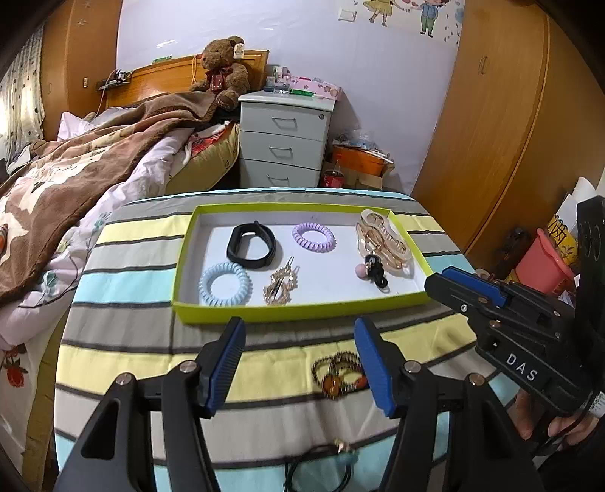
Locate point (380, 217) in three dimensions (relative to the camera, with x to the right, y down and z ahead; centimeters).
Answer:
(11.0, -5.8, 29.9)

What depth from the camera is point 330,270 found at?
26.9cm

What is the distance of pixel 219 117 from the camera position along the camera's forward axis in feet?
2.98

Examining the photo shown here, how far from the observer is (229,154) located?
3.002ft

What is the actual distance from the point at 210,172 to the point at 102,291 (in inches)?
29.59

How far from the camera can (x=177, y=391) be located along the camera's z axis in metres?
0.06

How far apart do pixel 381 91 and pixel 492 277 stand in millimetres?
1137

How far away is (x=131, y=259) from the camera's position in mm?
238

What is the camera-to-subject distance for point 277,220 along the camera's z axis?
30.9 centimetres

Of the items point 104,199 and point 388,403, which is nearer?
point 388,403

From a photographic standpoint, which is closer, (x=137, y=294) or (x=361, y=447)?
(x=361, y=447)

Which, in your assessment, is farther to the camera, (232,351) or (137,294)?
(137,294)

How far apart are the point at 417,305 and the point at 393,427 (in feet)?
0.48

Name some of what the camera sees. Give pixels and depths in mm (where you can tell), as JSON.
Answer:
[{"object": "beaded bracelet", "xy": [336, 373]}, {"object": "green tray", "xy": [302, 311], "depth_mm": 203}]

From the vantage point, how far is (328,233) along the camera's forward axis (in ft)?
1.00

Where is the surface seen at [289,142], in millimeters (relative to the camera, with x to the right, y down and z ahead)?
(-40, -511, 914)

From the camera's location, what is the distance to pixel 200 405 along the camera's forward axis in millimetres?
60

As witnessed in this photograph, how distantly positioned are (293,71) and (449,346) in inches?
57.48
